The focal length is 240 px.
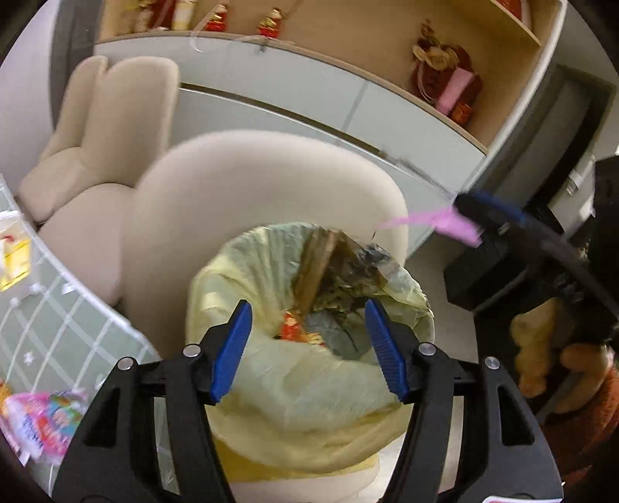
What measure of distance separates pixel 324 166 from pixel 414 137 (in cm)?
48.8

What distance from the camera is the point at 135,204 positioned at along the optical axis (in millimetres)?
177

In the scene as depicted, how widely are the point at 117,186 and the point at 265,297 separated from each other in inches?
32.16

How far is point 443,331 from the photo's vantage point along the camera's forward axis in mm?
1319

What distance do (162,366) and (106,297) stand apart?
2.099ft

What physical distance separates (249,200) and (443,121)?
0.605m

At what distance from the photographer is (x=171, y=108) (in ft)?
1.580

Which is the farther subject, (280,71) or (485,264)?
(485,264)

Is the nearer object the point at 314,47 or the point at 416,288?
the point at 416,288

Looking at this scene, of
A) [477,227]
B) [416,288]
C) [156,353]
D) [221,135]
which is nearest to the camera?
[477,227]

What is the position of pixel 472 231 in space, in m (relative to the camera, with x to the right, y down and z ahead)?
(0.112, -0.010, 0.133)

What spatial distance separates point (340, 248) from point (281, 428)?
215 millimetres

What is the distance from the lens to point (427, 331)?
201mm

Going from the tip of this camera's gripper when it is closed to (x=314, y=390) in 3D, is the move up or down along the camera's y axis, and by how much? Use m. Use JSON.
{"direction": "down", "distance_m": 0.051}

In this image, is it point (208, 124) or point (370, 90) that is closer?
point (370, 90)

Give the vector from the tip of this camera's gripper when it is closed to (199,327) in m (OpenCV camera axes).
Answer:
(-0.082, 0.027, 0.030)

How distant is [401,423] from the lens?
0.466 ft

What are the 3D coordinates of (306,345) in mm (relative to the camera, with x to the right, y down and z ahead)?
(0, 68, 154)

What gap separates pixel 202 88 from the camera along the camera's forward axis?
604 millimetres

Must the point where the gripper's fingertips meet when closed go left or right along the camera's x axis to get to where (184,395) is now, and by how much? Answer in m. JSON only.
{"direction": "left", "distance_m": 0.035}

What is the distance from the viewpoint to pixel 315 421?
113 mm

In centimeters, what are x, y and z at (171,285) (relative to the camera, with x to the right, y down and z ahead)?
(-14.4, 4.1, 22.1)

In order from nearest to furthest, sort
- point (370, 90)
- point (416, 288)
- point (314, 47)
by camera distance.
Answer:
point (416, 288) → point (370, 90) → point (314, 47)

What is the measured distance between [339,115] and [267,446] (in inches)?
28.01

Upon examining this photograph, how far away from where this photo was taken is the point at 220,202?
219 mm

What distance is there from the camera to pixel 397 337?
0.274ft

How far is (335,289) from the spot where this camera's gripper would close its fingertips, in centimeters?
19.4
